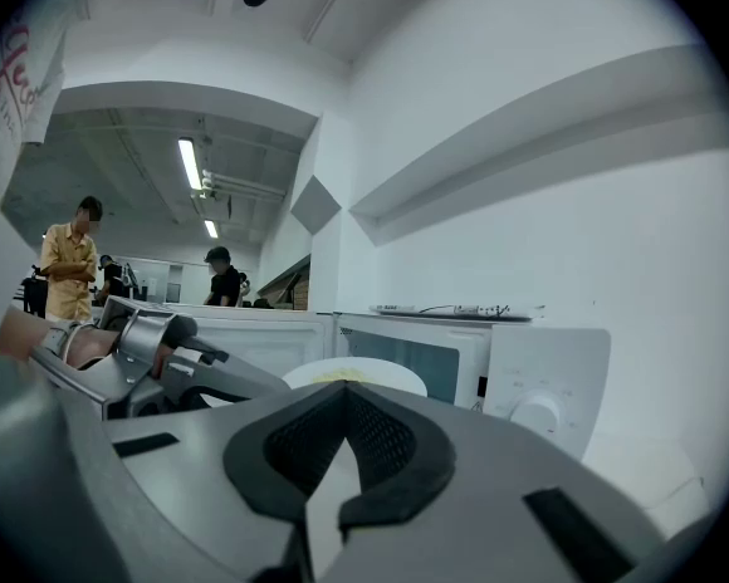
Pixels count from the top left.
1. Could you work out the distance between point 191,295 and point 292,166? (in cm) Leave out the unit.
450.7
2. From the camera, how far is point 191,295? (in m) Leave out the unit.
4.089
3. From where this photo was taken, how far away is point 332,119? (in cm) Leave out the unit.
82.5
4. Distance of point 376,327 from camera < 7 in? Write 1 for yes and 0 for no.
0
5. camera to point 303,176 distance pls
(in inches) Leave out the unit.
35.6
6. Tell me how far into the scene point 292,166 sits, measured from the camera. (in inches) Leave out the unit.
95.4
